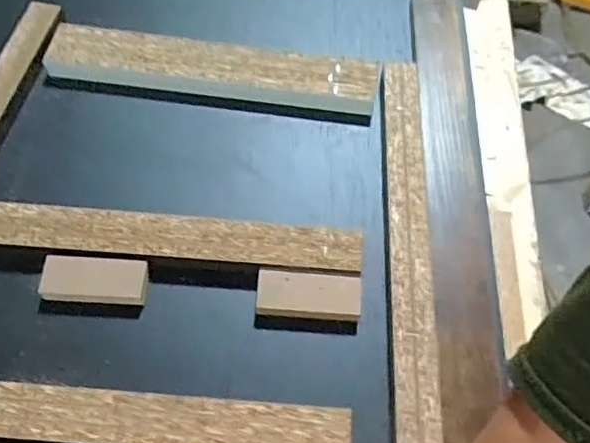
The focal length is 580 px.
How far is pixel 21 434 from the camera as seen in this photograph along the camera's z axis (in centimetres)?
38.7

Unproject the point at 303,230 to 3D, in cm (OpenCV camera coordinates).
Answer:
(0.7, 0.7, 45.9)

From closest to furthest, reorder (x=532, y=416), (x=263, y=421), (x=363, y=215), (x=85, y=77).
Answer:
(x=532, y=416)
(x=263, y=421)
(x=363, y=215)
(x=85, y=77)

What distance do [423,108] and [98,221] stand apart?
300 millimetres

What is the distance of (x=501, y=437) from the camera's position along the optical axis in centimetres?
31.4

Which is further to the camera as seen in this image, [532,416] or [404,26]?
[404,26]

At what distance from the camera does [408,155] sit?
501 millimetres

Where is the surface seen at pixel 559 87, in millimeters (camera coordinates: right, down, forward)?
(759, -384, 1693)

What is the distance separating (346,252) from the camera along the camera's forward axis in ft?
1.490

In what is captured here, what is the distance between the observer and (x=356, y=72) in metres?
0.543

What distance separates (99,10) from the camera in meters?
0.639

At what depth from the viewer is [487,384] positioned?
0.415 m

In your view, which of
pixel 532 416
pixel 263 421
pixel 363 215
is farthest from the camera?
pixel 363 215

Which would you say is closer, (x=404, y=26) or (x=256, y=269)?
(x=256, y=269)

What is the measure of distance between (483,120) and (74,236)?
389 millimetres

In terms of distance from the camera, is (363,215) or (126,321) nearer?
(126,321)

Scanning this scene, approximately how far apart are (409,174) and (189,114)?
8.27 inches

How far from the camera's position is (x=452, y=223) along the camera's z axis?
0.480 metres

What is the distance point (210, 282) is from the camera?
0.453 metres

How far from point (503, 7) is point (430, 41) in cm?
13.8

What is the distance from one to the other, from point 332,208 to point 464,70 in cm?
18.9

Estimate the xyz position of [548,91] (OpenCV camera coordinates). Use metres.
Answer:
(0.730, -0.374, 1.698)

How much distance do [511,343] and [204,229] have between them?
0.854 ft
